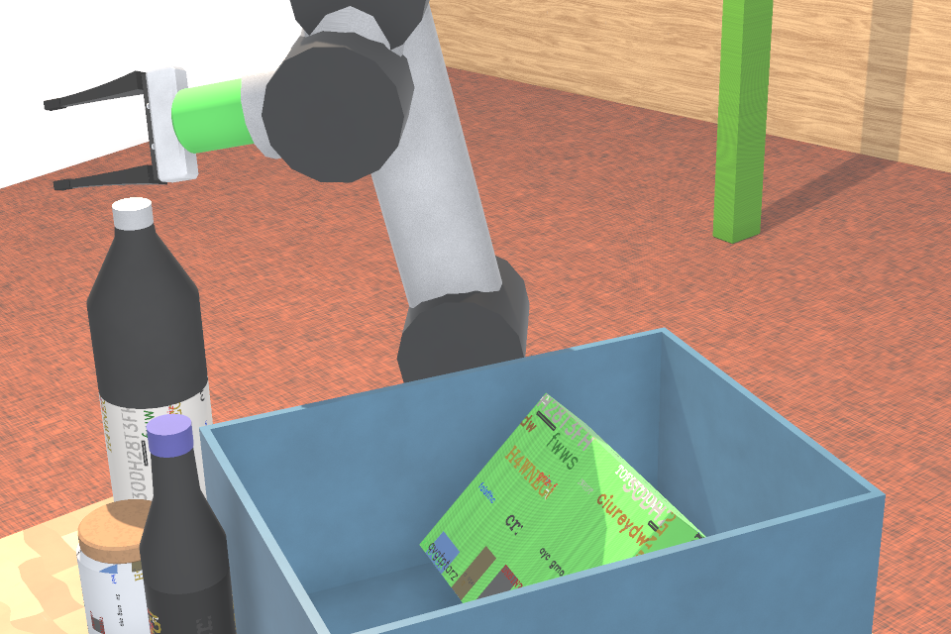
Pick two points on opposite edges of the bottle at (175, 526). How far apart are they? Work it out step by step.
Real size: about 5.0 cm
Edge pixels: (144, 530), (218, 522)
Size in the image = sqrt((218 - 144)^2 + (530 - 522)^2) = 74 px
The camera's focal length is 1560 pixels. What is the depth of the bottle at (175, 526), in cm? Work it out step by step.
Distance = focal length * real size / size in the image = 1560 * 5.0 / 74 = 105.4 cm
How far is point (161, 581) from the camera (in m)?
1.06
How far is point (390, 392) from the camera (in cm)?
121.5
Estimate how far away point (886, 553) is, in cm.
246.2
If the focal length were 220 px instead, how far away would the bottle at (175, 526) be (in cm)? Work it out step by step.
Distance = focal length * real size / size in the image = 220 * 5.0 / 74 = 14.9 cm
